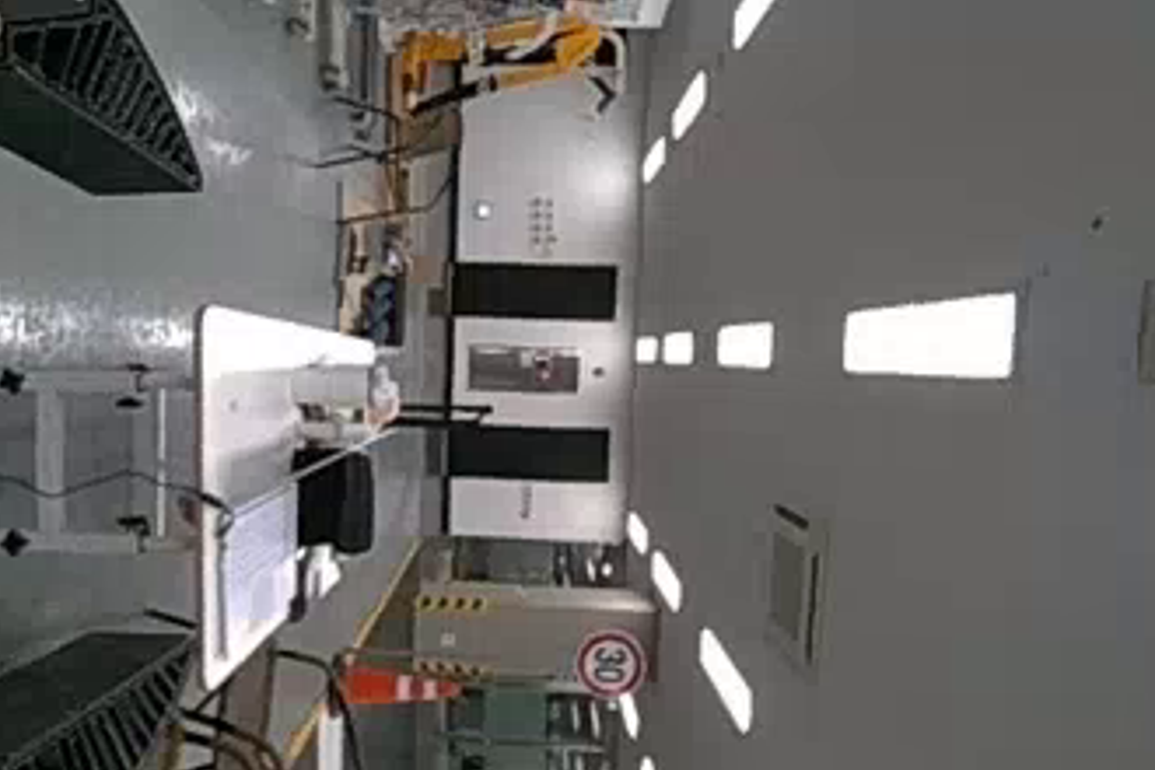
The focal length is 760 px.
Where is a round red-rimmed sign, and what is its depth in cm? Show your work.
Location: (610, 652)
Opposite edges: (579, 665), (645, 665)
Apparent span = 645 − 579 = 66 px
True span ≈ 43.9 cm
Depth = focal length × true span ÷ apparent span = 760 × 43.9 ÷ 66 = 505.5 cm
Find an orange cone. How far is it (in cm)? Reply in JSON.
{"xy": [379, 687], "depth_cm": 477.4}
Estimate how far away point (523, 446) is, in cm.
954.8
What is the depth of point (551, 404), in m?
9.473
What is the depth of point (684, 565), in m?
6.886
